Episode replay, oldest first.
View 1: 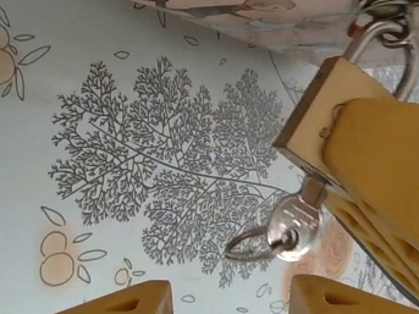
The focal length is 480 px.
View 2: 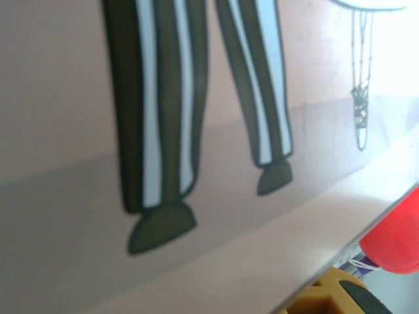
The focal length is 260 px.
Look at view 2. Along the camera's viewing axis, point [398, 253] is thirty-five centimetres out.
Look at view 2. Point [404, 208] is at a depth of thirty-six centimetres.
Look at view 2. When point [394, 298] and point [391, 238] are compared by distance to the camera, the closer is point [391, 238].
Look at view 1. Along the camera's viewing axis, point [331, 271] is twenty-eight centimetres out.
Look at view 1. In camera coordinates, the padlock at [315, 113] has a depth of ten centimetres.
